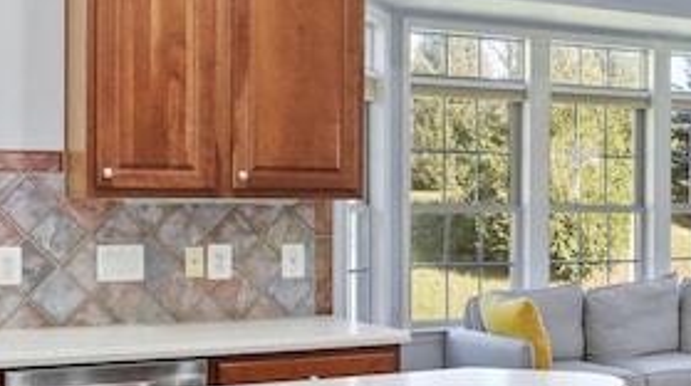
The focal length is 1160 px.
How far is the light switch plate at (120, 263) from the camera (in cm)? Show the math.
Edge pixels: (95, 263), (145, 263)
Actual size ~ 17.4 cm
Size in the image = 145 - 95 = 50 px
Distance from the camera = focal length * actual size / size in the image = 1160 * 17.4 / 50 = 403.7 cm
